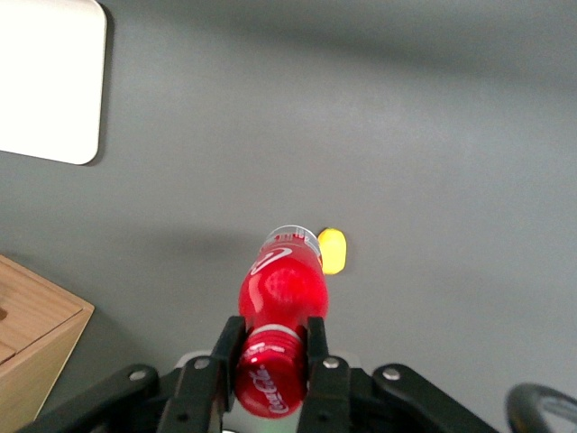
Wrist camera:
Operator: I'd like the distance from the camera to the spot at (378, 210).
Robot: 60.7 cm
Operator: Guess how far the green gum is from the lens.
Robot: not in view
Operator: Give the pixel coordinates of a bottle.
Robot: (280, 292)
